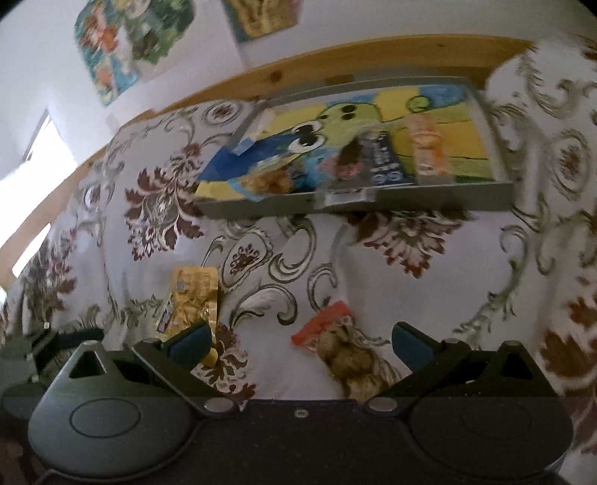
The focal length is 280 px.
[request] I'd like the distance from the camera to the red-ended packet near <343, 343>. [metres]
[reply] 0.221 metres
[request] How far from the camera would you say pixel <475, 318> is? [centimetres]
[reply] 19.4 centimetres
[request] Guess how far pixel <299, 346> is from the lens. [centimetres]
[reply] 24.6 centimetres
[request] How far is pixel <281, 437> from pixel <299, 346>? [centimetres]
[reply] 20.5 centimetres
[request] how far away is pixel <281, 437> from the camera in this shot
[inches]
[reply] 1.8 inches
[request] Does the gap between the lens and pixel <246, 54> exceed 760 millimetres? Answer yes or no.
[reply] no
